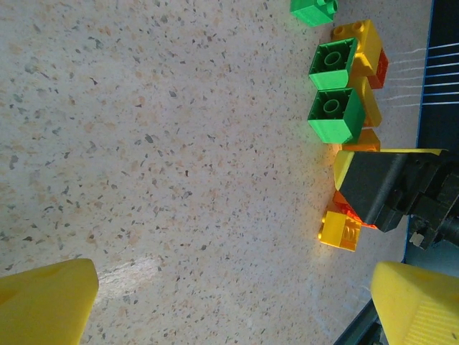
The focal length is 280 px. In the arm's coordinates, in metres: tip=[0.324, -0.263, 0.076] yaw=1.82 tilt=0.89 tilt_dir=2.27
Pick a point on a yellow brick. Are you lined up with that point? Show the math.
Yellow brick: at (362, 30)
Spot straight below the gripper: (137, 231)
Offset right in the image ~ 0.191 m
Offset up in the image ~ 0.134 m
Image right, in the arm's axes = (cos(yaw), sin(yaw)) = (cos(1.82), sin(1.82)) = (-0.247, 0.969)
Image up, in the arm's axes = (-sin(yaw), cos(yaw)) = (-0.969, -0.247)
Move = offset right * image right + offset up * image up = 0.191 * (-0.247, 0.969) + 0.134 * (-0.969, -0.247) = (-0.177, 0.152) m
Goal = tip + move = (0.324, -0.263) + (-0.177, 0.152) = (0.147, -0.111) m
Distance to move = sqrt((-0.177)**2 + 0.152**2) = 0.233 m
Lined up (within 0.02 m)? 0.233 >= 0.02, so no
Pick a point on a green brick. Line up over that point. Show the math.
Green brick: at (337, 115)
Spot straight below the gripper: (137, 231)
Offset right in the image ~ 0.163 m
Offset up in the image ~ 0.063 m
Image right, in the arm's axes = (cos(yaw), sin(yaw)) = (cos(1.82), sin(1.82)) = (-0.247, 0.969)
Image up, in the arm's axes = (-sin(yaw), cos(yaw)) = (-0.969, -0.247)
Move = offset right * image right + offset up * image up = 0.163 * (-0.247, 0.969) + 0.063 * (-0.969, -0.247) = (-0.101, 0.142) m
Goal = tip + move = (0.324, -0.263) + (-0.101, 0.142) = (0.223, -0.121) m
Distance to move = sqrt((-0.101)**2 + 0.142**2) = 0.174 m
Lined up to begin with (within 0.02 m)? 0.174 >= 0.02, so no
